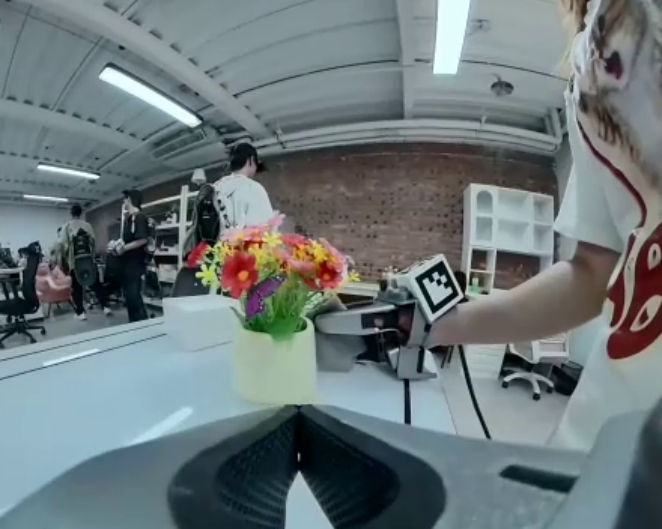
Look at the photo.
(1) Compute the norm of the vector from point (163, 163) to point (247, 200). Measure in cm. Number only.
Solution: 358.4
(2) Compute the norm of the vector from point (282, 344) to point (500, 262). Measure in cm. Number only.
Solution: 296.3
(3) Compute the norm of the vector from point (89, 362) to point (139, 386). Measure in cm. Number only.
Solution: 11.8
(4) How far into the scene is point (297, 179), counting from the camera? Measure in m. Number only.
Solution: 3.210
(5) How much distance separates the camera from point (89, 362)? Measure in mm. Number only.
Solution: 196
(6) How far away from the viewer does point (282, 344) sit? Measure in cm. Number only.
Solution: 20.7
